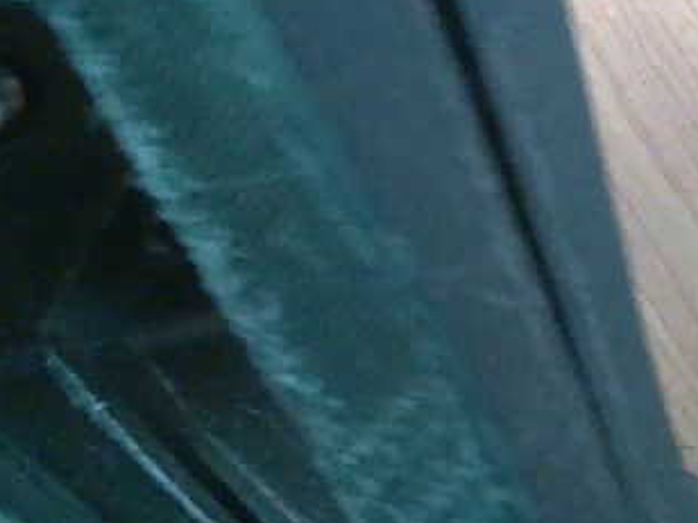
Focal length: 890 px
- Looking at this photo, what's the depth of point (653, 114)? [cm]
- 26.8 cm.
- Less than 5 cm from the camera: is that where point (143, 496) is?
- No.
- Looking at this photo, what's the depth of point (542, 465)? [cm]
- 4.2 cm.
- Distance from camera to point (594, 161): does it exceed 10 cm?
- No.
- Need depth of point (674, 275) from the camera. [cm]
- 22.9 cm.
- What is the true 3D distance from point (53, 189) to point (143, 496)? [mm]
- 22 mm.
